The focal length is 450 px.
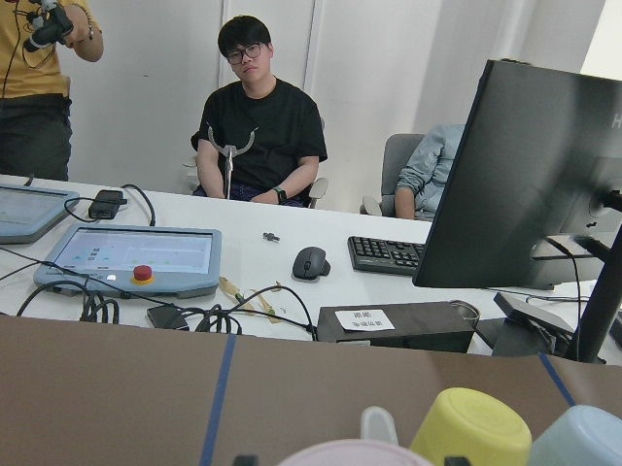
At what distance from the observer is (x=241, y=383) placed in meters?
0.48

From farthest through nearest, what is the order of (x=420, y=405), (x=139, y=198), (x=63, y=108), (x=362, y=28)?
(x=362, y=28) > (x=63, y=108) > (x=139, y=198) > (x=420, y=405)

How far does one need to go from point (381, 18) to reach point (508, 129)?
184.8 cm

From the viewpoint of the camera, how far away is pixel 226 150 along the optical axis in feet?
5.65

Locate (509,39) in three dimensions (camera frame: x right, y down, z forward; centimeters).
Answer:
(82.7, -80.5, 187.7)

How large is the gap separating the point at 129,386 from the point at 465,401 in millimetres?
334

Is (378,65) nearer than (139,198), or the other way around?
(139,198)

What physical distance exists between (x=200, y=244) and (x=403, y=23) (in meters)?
1.77

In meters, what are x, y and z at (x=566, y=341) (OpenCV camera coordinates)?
(0.428, 0.185, 0.755)

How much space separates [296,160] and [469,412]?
1619 millimetres

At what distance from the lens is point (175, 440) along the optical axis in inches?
15.96

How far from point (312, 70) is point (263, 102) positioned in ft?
1.92

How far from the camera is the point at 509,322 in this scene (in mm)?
768

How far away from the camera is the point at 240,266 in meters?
0.89

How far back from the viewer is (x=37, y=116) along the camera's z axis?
54.39 inches

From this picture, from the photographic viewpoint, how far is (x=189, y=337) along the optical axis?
1.748ft

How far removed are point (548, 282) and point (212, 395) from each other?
21.91 inches

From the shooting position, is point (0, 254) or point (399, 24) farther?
point (399, 24)

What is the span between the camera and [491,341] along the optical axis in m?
0.77

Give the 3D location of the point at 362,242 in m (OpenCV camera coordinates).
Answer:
(0.114, 0.025, 1.031)

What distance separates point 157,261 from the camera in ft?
2.68

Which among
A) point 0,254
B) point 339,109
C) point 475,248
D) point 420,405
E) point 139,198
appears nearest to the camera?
point 420,405

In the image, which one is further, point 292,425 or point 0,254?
point 0,254
